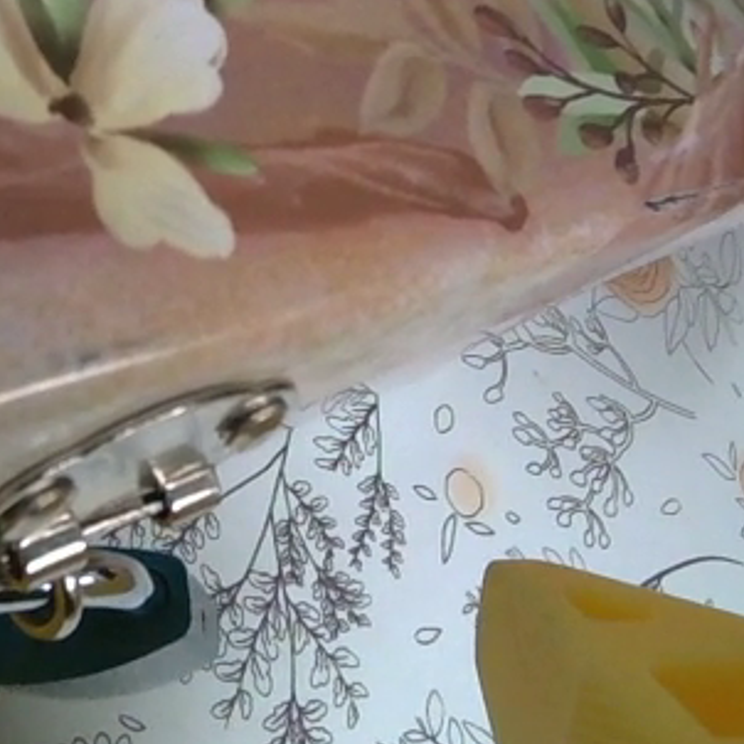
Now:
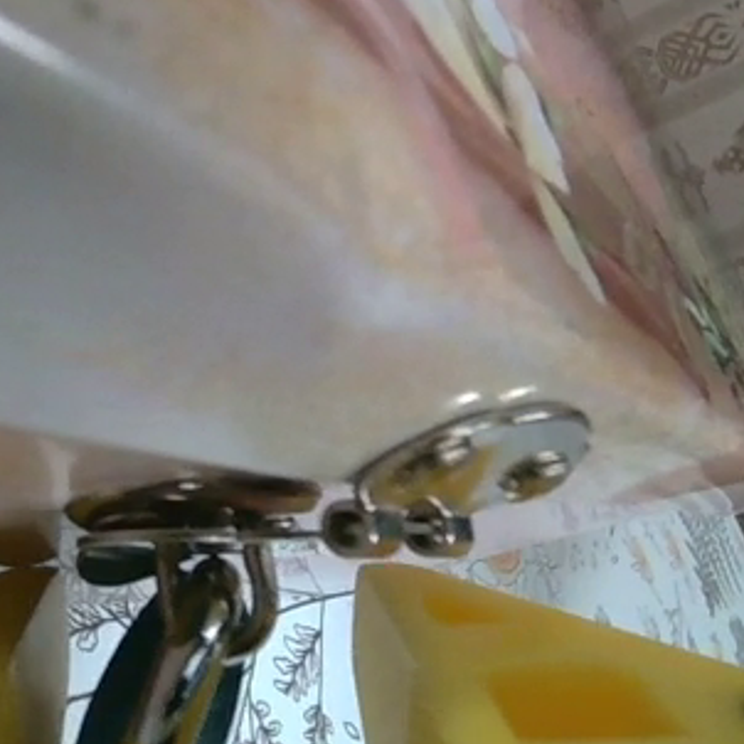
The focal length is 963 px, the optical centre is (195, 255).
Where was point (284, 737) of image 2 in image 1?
[332, 511]
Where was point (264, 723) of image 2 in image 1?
[305, 500]
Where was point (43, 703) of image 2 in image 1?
on the gripper
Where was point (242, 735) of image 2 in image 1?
[276, 516]
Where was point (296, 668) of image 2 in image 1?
[345, 444]
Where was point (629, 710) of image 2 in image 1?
on the gripper
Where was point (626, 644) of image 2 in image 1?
on the gripper
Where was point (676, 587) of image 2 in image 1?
out of view
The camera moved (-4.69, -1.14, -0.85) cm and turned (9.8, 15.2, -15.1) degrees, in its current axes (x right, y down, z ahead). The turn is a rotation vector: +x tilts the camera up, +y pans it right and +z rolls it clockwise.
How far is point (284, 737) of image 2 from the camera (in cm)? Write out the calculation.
Match in image 1: (332, 511)
Lens distortion: small
With the camera's turn undone = (332, 511) rotated by (-9.8, -15.2, 15.1) degrees = (-22, 694)
Shift in x = -22 - 284 = -306 px
Pixels from centre = -22 - 195 = -217 px
Depth = (focal length * move right - pixels from centre * move ahead) / shift = (963 * (-4.69) - (-217) * (-0.85)) / (-306) = (-4516.47 - 184.45) / (-306) = -4700.92 / (-306) = 15.4 cm
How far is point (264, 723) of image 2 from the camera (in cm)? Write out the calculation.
Match in image 1: (305, 500)
Lens distortion: small
With the camera's turn undone = (305, 500) rotated by (-9.8, -15.2, 15.1) degrees = (-47, 677)
Shift in x = -47 - 264 = -311 px
Pixels from centre = -47 - 195 = -242 px
Depth = (focal length * move right - pixels from centre * move ahead) / shift = (963 * (-4.69) - (-242) * (-0.85)) / (-311) = (-4516.47 - 205.7) / (-311) = -4722.17 / (-311) = 15.2 cm
